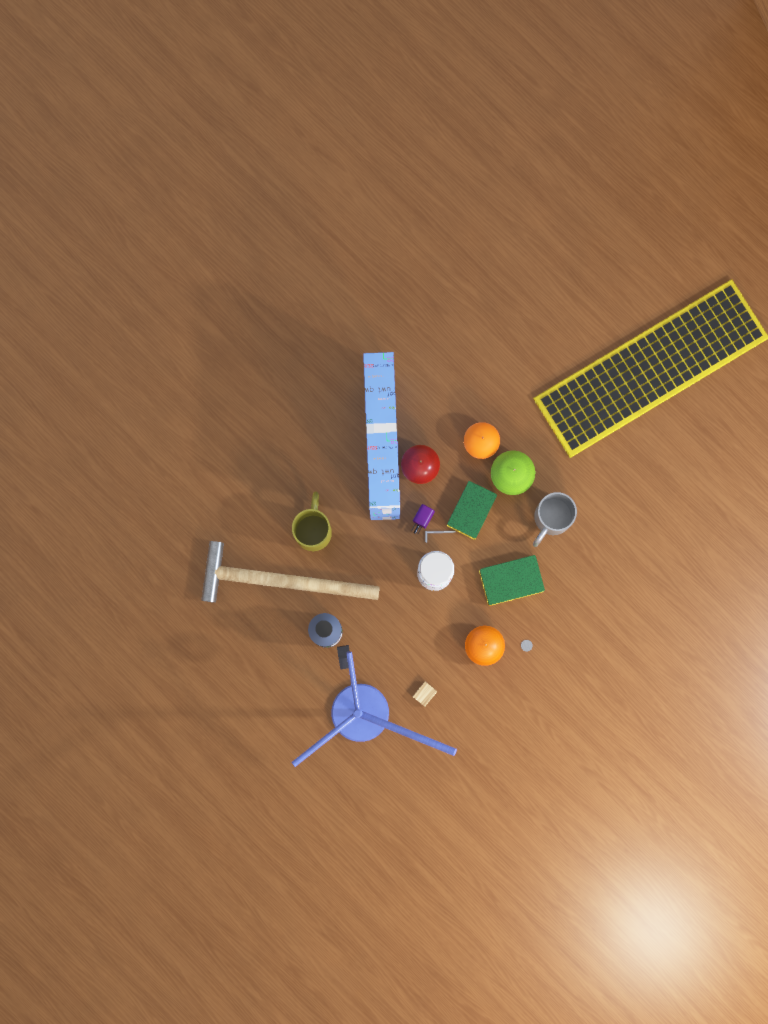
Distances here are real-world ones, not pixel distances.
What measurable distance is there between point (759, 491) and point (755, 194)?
0.562 metres

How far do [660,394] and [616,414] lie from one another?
9.0 centimetres

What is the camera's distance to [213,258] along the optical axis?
3.396 m

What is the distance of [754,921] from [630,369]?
1027 millimetres

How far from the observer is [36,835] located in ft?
10.783

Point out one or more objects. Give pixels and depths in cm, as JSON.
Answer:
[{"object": "keyboard", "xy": [650, 368], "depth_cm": 335.6}, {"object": "hammer", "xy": [274, 579], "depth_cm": 330.7}]

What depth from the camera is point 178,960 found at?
3.262 meters

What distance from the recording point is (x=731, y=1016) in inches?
127.83

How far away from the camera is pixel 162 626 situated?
3.325 metres

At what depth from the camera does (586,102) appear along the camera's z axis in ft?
11.233

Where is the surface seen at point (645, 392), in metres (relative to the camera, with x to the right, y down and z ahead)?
(0.483, -0.221, 3.348)

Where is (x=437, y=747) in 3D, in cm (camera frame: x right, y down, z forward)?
(9.0, 39.8, 306.5)

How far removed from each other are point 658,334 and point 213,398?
834 millimetres

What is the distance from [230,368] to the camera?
3.374 meters

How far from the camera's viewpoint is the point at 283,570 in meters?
3.334
